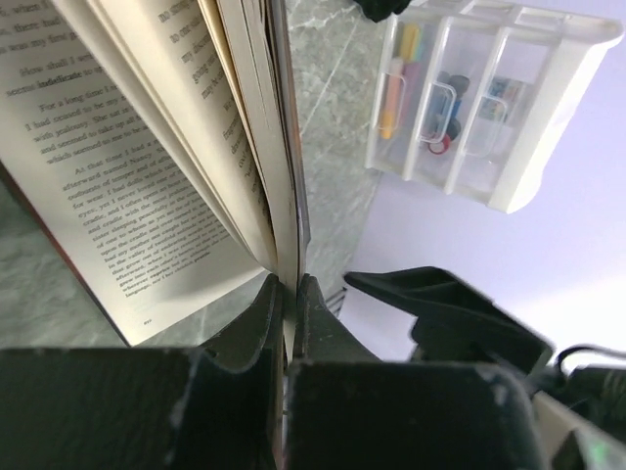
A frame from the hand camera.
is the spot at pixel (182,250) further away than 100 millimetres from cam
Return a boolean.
True
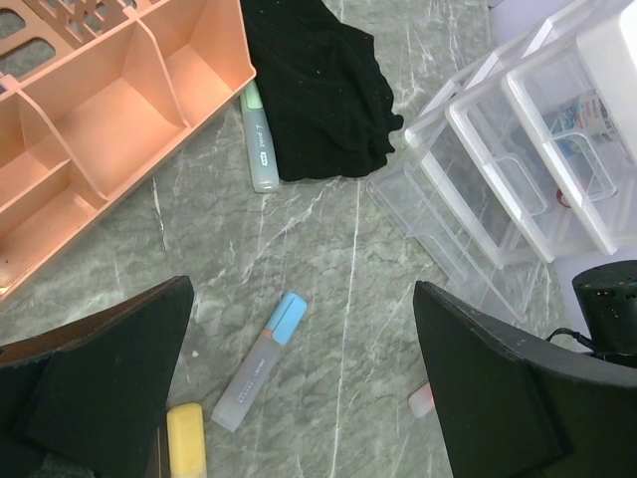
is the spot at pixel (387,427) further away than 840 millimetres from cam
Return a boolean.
False
